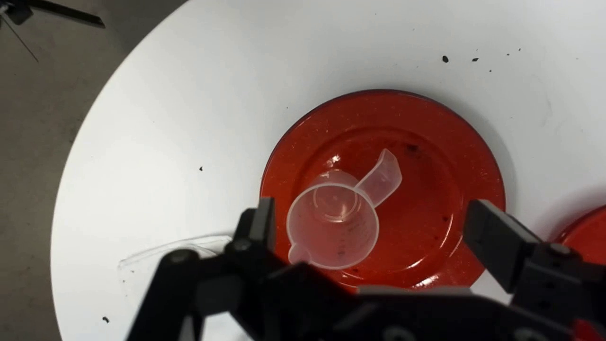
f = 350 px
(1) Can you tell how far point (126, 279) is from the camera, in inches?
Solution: approx. 18.0 in
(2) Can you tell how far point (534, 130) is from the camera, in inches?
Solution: approx. 14.3 in
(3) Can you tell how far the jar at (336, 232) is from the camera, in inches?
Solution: approx. 15.3 in
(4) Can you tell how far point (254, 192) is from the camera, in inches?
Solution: approx. 16.4 in
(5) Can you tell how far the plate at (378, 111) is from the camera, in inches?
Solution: approx. 13.9 in
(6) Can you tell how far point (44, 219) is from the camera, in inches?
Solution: approx. 53.8 in
